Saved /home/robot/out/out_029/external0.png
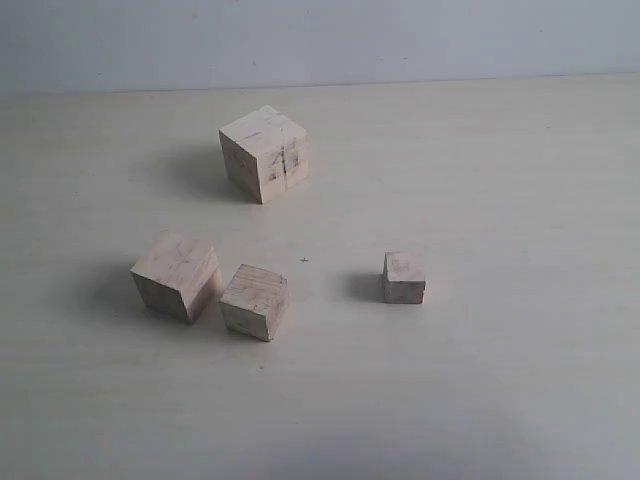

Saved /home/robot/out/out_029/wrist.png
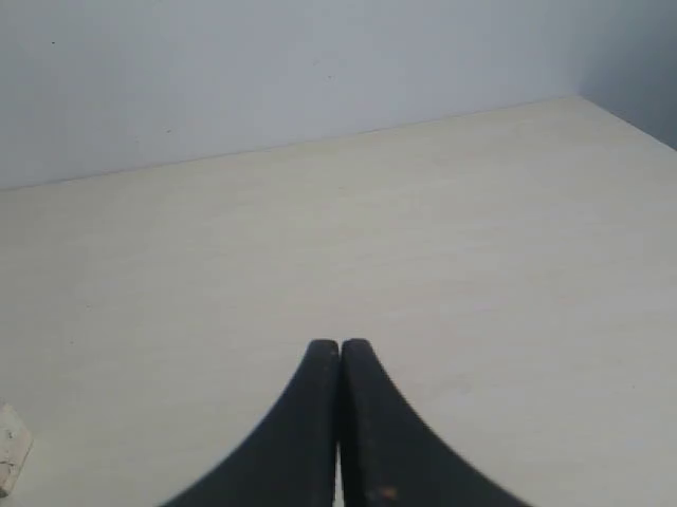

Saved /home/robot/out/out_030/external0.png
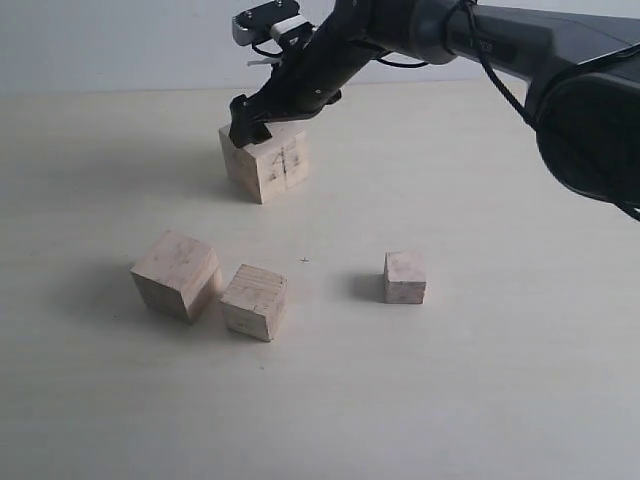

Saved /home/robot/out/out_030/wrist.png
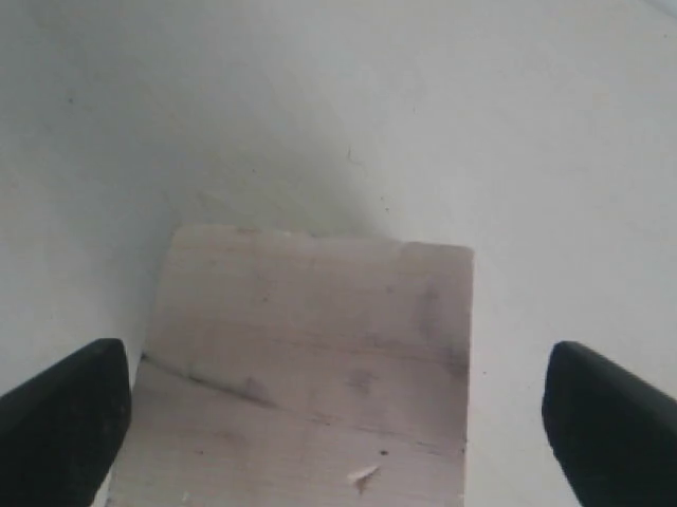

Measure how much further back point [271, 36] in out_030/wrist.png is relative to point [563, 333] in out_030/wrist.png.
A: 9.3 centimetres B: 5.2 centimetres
B: 5.2 centimetres
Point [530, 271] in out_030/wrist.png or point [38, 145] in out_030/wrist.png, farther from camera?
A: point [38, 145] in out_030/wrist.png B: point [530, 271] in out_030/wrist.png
A: point [38, 145] in out_030/wrist.png
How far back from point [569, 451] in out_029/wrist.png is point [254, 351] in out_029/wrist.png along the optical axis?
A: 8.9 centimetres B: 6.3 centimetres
A: 8.9 centimetres
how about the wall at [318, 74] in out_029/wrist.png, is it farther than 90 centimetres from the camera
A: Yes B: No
B: No
